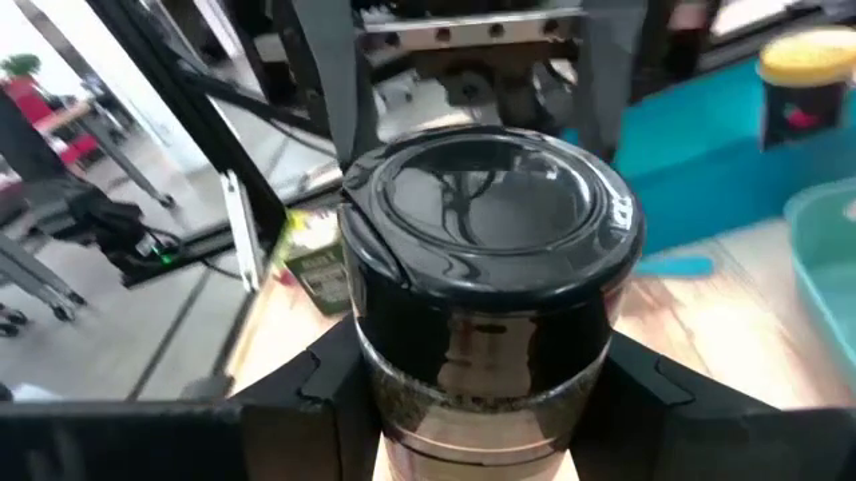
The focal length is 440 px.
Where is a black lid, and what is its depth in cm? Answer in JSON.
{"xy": [491, 213], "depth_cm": 5.9}
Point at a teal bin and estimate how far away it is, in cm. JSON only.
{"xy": [821, 207], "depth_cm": 24.8}
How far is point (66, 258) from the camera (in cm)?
342.6
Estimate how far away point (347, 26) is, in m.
0.142
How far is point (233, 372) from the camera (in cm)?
42.6
